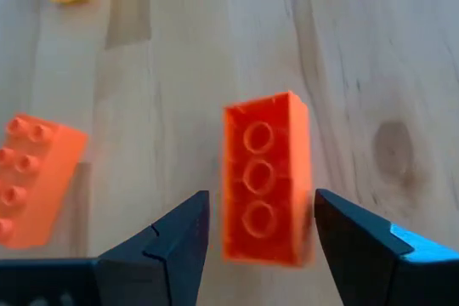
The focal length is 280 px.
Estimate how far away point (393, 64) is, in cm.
13.1
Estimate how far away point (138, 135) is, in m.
0.15
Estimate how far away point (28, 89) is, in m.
0.17
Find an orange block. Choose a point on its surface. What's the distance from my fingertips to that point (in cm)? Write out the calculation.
Where the fingertips would meet: pixel (264, 201), depth ≈ 10.9 cm
Orange block: pixel (11, 217), depth ≈ 12.7 cm
Forward = object depth - fingertip depth = 12.7 - 10.9 = 1.8 cm
Right of the fingertips ≈ -11.6 cm
Down from the fingertips ≈ 1.1 cm
Total distance = √(forward² + right² + down²) = √(1.8² + (-11.6)² + 1.1²) = 11.8 cm
